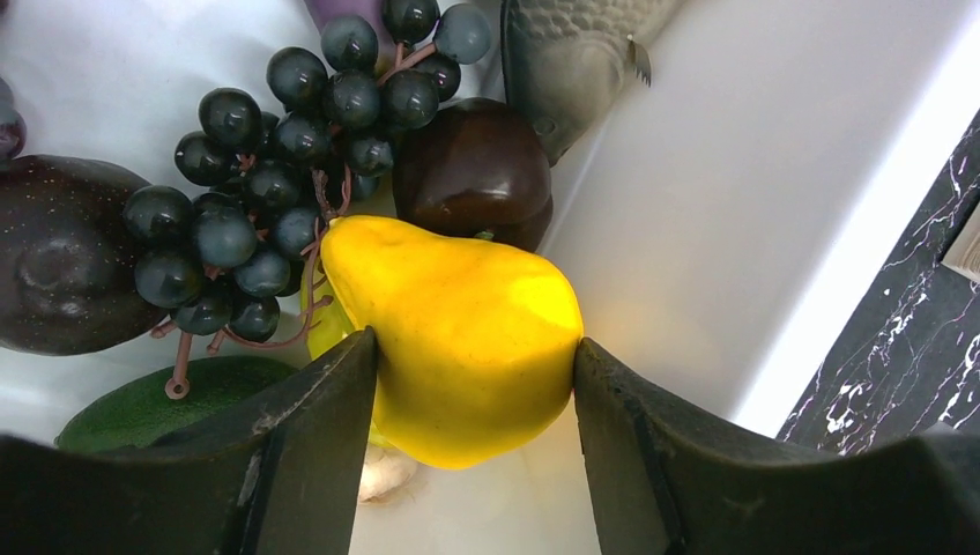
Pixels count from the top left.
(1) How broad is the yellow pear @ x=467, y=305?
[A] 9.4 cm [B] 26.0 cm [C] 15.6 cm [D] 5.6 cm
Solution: [D]
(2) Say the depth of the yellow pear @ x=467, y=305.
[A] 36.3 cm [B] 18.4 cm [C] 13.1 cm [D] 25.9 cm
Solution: [C]
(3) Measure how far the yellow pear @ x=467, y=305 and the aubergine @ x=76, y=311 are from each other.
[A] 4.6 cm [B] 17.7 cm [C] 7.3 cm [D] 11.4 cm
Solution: [D]
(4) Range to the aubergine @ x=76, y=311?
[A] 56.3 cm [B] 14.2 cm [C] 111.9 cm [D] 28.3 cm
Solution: [B]
